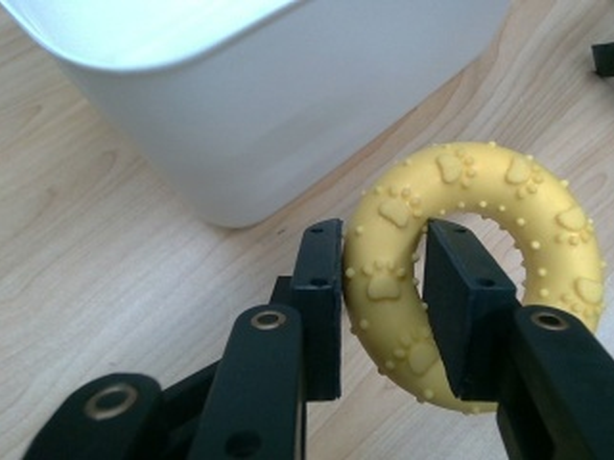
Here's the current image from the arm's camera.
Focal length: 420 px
> Of pixel 252,131 and pixel 520,324, which is a longer way from the camera?
A. pixel 520,324
B. pixel 252,131
B
> In this picture, how far from the camera is pixel 549,319?
A. 3.0 centimetres
B. 4.6 centimetres
C. 2.0 centimetres
D. 6.8 centimetres
D
> For this image, is the camera closer to pixel 296,342 or not, when compared with pixel 118,98?
A. Yes
B. No
A
> Tell me which of pixel 123,45 and pixel 252,361 is more distant from the lens.
A. pixel 252,361
B. pixel 123,45
B
> What is the direct line distance between pixel 118,98 and pixel 252,131?
A. 5.1 centimetres
B. 9.5 centimetres
A
> How far is pixel 123,45 to pixel 549,319?
A. 56.2 centimetres
B. 103.3 centimetres
C. 16.7 centimetres
D. 30.6 centimetres
D
